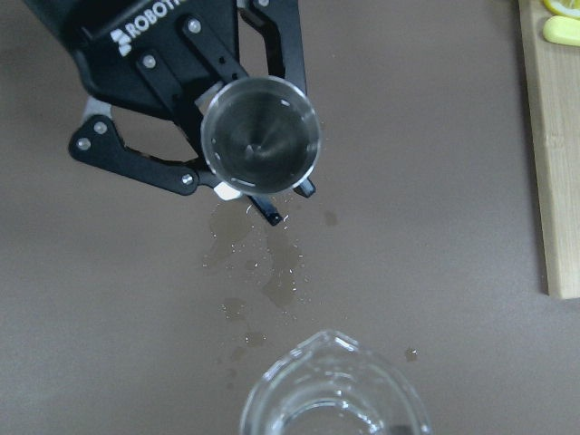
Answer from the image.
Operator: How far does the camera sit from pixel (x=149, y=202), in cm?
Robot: 37.6 cm
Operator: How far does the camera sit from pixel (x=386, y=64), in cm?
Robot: 38.5 cm
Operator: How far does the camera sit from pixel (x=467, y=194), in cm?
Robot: 38.9 cm
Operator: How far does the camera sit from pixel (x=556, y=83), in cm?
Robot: 37.4 cm
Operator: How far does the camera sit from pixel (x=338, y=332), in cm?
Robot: 38.4 cm
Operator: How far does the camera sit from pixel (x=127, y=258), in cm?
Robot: 37.5 cm
